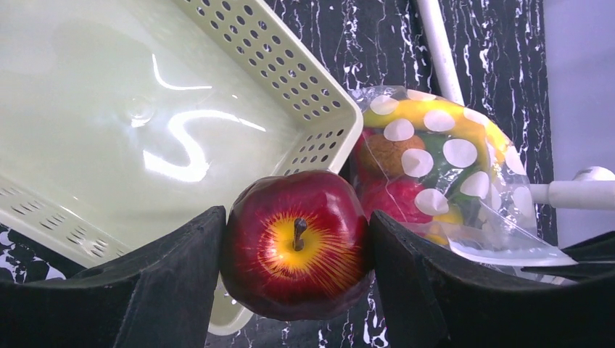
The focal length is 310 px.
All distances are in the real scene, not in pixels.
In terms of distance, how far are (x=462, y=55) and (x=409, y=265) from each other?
0.52 meters

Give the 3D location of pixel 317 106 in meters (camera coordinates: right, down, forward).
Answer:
(0.014, -0.066, 0.294)

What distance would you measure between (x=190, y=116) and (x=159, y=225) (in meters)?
0.10

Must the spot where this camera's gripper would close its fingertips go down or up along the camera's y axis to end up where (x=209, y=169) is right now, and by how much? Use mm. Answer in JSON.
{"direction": "up", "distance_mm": 25}

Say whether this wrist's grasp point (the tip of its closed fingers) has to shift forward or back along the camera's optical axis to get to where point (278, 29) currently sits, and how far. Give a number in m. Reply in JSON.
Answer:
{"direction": "forward", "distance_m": 0.092}

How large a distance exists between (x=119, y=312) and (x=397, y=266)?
82mm

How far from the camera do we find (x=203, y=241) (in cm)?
11.5

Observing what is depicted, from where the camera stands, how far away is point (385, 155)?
299 mm

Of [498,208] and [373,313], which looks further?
[373,313]

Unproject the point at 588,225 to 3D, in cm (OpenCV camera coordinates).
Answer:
(58.1, 9.9, 62.7)

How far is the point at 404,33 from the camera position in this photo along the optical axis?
0.43 metres

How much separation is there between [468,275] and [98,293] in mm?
77

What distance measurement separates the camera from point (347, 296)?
12.7cm

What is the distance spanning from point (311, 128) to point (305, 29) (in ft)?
0.39

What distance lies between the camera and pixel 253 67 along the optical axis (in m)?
0.29

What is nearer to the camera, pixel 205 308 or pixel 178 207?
pixel 205 308

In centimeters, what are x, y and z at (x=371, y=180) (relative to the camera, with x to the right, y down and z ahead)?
(7.0, 0.3, 31.4)

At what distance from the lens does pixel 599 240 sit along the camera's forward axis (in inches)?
9.01

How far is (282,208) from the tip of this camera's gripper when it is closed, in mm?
24

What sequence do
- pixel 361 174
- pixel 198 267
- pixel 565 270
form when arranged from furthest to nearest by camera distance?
1. pixel 361 174
2. pixel 565 270
3. pixel 198 267

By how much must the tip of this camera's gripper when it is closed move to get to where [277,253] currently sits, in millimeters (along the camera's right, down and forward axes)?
(-7, 12, -26)

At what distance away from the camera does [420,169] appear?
10.81 inches

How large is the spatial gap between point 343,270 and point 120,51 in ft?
0.83

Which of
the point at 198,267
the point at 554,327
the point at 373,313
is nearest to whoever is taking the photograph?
the point at 554,327

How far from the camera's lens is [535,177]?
0.61 meters

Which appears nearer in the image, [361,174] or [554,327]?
[554,327]

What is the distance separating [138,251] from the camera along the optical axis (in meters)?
0.09
